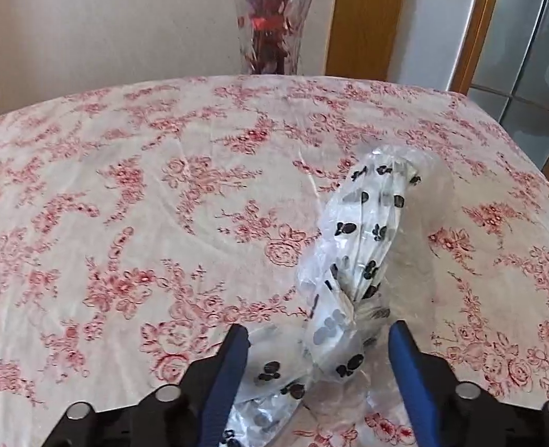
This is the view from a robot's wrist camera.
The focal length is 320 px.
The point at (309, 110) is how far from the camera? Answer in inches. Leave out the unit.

12

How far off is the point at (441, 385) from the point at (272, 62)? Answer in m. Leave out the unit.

0.48

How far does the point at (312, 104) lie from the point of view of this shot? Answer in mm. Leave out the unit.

310

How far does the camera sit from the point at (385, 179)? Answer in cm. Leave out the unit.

14

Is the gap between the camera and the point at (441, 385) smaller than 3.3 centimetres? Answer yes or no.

No

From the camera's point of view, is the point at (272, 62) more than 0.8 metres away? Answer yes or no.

No

